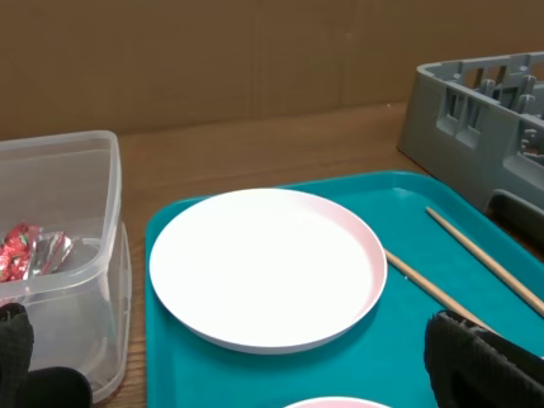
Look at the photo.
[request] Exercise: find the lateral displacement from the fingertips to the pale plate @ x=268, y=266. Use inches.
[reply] Right by 1.2 inches
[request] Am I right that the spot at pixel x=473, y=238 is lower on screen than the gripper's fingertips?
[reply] No
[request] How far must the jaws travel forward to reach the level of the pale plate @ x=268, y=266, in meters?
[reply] 0.205 meters
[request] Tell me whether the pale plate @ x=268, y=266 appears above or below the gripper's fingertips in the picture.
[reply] Above
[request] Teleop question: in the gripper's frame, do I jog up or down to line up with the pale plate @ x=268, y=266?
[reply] Down
